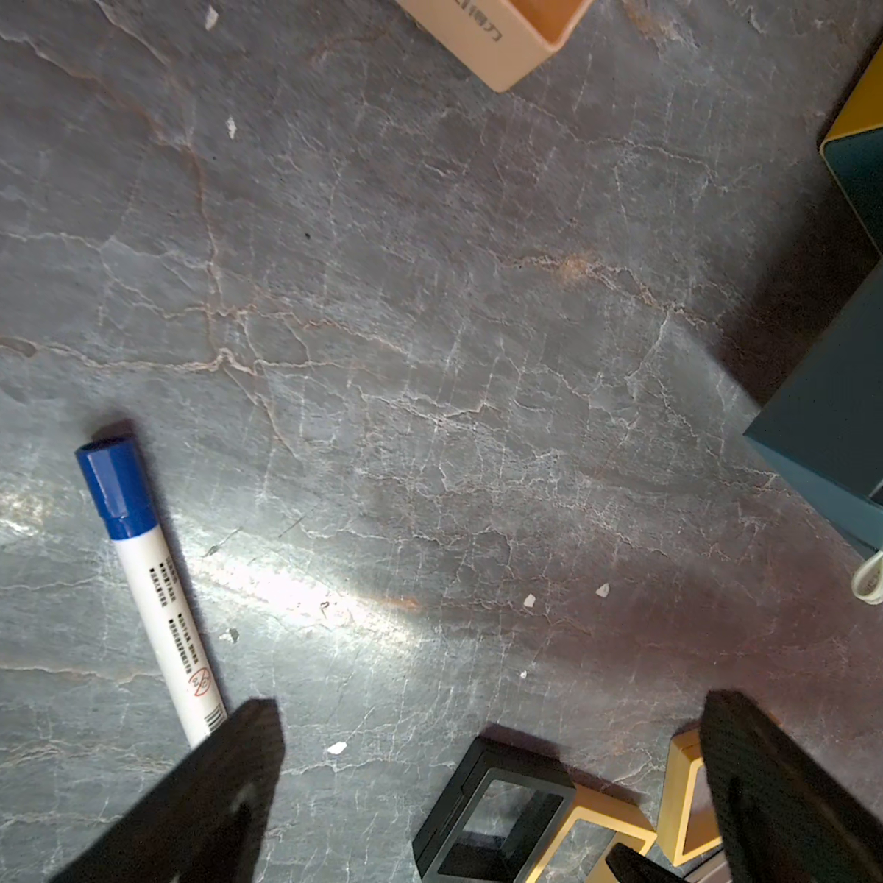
### Left/right offset of the marker seen at x=112, y=470 with respect to the end effector?
0.126 m to the left

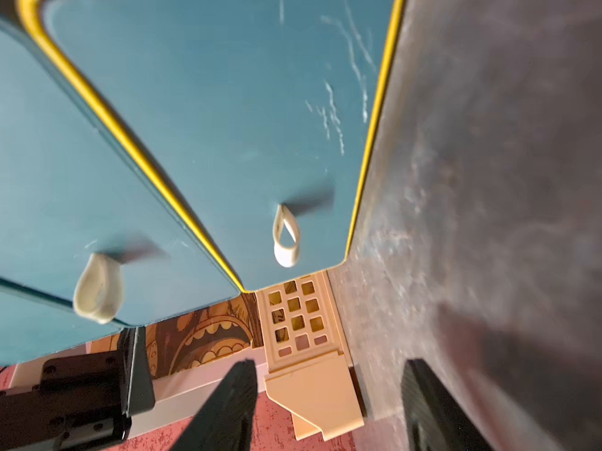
### Left/right offset of the drawer seen at x=228, y=66 with respect to the end effector?
0.022 m to the left

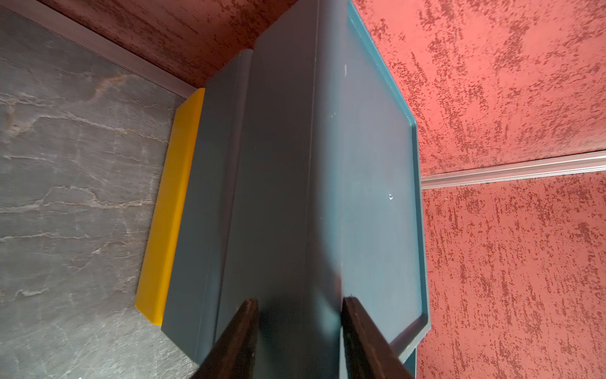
### Left/right offset of the yellow strip seen at x=150, y=302 with respect to the end effector?
0.125 m to the left

